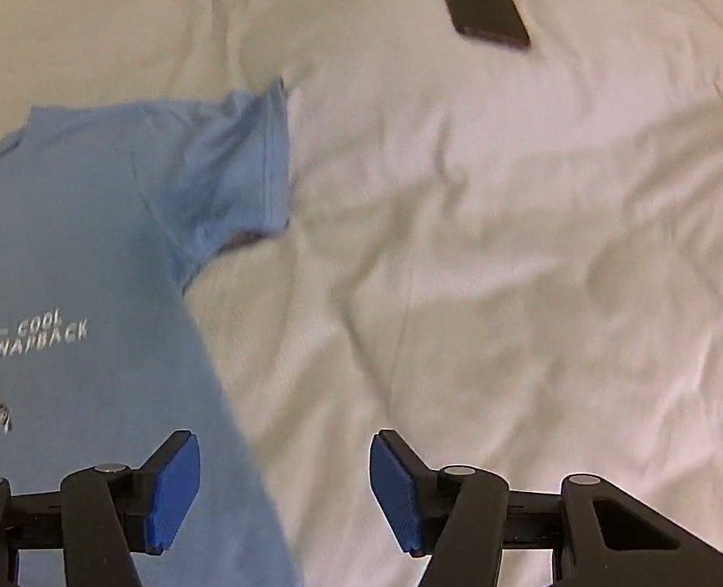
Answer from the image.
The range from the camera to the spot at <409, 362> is 0.329 m.
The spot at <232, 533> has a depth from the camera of 0.254 m.
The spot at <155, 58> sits 0.507 m from the camera.
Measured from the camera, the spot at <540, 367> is 0.321 m away.
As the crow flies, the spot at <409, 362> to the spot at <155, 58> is 0.408 m.
